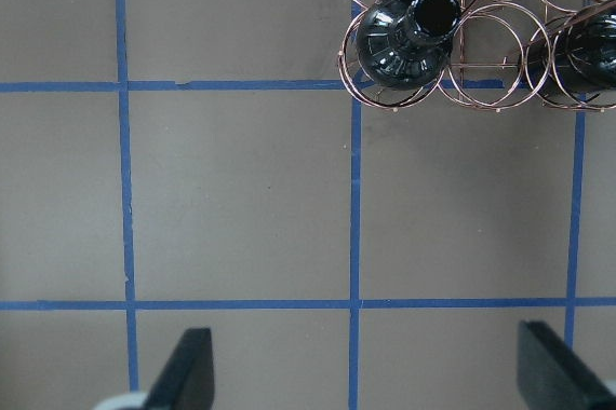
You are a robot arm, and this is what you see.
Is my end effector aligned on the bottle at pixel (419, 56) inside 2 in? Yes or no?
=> no
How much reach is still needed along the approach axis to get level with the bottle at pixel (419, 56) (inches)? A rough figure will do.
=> 8
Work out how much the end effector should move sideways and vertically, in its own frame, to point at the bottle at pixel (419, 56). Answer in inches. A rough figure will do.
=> right: 2 and up: 4
